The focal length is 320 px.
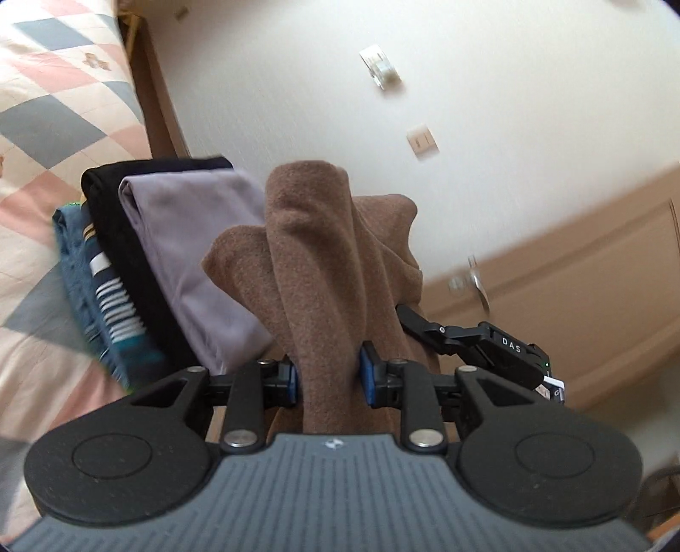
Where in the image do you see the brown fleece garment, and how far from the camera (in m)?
[323,255], 0.128 m

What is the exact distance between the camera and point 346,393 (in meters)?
0.11

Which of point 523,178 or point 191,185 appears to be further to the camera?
point 523,178

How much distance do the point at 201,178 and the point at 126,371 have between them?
0.24 metres

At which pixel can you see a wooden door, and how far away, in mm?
[574,280], 924 mm

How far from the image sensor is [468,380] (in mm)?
85

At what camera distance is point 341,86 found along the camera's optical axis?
1.17 metres

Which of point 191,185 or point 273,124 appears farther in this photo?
point 273,124

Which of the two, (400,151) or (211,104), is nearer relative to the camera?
(400,151)

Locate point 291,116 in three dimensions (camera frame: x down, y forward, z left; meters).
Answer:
(-0.676, 1.257, 0.186)

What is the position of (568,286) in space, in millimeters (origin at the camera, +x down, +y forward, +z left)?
(55, 935, -864)

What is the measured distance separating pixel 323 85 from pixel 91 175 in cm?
117.3

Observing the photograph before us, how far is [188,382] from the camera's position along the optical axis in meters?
0.08

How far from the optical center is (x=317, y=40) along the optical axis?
1.14 m

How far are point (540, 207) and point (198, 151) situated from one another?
1.59m

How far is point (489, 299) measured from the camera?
104.4cm

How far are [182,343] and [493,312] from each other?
1057 mm

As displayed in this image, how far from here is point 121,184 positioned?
0.27 m

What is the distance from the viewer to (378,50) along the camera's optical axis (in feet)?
3.53
